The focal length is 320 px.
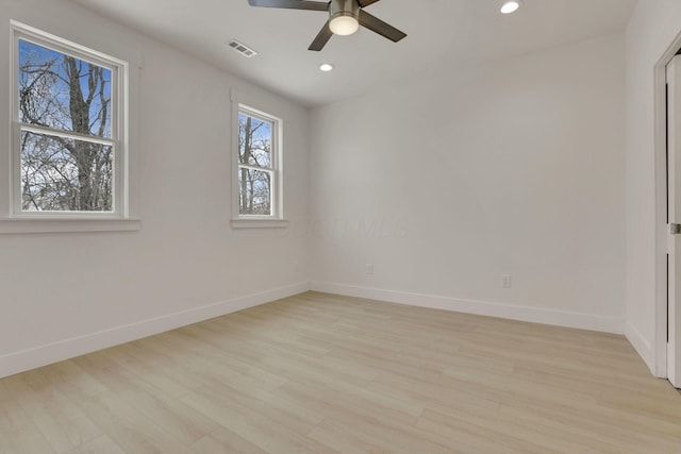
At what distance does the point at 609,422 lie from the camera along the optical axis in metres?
1.63

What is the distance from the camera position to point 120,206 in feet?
9.25

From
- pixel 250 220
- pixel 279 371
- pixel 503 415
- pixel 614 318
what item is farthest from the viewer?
pixel 250 220

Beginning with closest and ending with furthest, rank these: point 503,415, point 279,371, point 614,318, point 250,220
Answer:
point 503,415 → point 279,371 → point 614,318 → point 250,220

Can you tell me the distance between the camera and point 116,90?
2791 mm

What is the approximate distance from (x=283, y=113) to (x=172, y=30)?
5.79ft

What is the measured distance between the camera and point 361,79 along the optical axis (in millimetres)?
3871

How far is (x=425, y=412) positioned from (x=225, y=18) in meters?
3.29

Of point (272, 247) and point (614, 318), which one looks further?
point (272, 247)

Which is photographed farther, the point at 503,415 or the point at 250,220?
the point at 250,220

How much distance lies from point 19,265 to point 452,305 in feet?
12.9

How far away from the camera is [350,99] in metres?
4.48

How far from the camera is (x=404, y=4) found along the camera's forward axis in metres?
2.52

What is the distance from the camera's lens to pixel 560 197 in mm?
3154

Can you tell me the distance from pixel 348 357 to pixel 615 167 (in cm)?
298

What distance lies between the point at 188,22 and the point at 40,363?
2.93 metres

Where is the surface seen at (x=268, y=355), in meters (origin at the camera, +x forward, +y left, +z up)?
(2.48, 0.56, -1.01)

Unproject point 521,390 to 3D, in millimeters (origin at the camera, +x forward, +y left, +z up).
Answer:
(1944, -1117, -1009)

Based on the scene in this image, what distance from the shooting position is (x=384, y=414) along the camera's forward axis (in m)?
1.72

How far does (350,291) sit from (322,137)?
2335 mm

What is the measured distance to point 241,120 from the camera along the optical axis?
4004 millimetres

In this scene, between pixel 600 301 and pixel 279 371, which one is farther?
pixel 600 301

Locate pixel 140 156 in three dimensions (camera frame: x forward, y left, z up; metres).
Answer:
(2.89, 1.83, 0.64)
